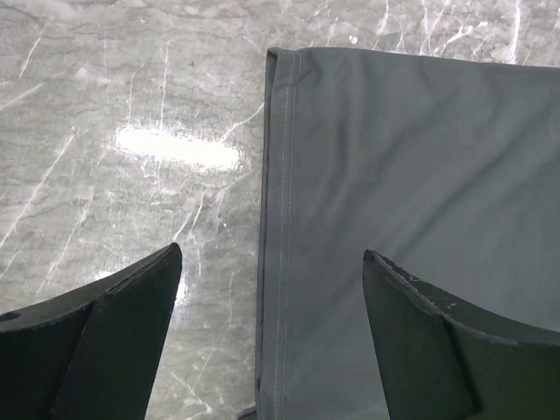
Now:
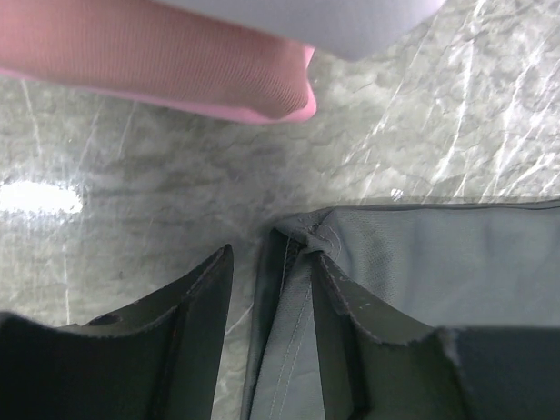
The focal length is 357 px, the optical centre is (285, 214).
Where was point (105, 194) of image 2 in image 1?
[189, 16]
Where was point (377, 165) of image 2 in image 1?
[336, 19]
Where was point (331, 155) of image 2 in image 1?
[306, 10]
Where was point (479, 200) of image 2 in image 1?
[419, 53]
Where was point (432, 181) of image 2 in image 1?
[377, 34]
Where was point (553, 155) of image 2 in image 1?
[471, 27]
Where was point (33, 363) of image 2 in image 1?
on the gripper
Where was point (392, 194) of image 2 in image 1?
[350, 38]
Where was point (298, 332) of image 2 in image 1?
[297, 125]
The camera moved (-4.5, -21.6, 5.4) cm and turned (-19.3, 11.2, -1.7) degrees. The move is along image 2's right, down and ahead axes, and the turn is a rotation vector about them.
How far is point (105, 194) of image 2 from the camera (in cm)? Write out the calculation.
Same point in image 1: (189, 16)
Lens distortion: small
Without the rotation = (189, 16) rotated by (19.3, -11.2, 1.7) degrees = (71, -226)
Shift in y = -226 - 194 = -420 px
Pixels from centre = -226 - 214 = -440 px
Depth = (focal length * move down - pixels from centre * move ahead) / shift = (357 * (-21.6) - (-440) * 5.4) / (-420) = (-7711.2 - (-2376)) / (-420) = -5335.2 / (-420) = 12.7 cm
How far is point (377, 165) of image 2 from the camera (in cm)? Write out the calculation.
Same point in image 1: (336, 19)
Lens distortion: small
Without the rotation = (336, 19) rotated by (19.3, -11.2, 1.7) degrees = (279, -176)
Shift in y = -176 - 165 = -341 px
Pixels from centre = -176 - 214 = -390 px
Depth = (focal length * move down - pixels from centre * move ahead) / shift = (357 * (-21.6) - (-390) * 5.4) / (-341) = (-7711.2 - (-2106)) / (-341) = -5605.2 / (-341) = 16.4 cm
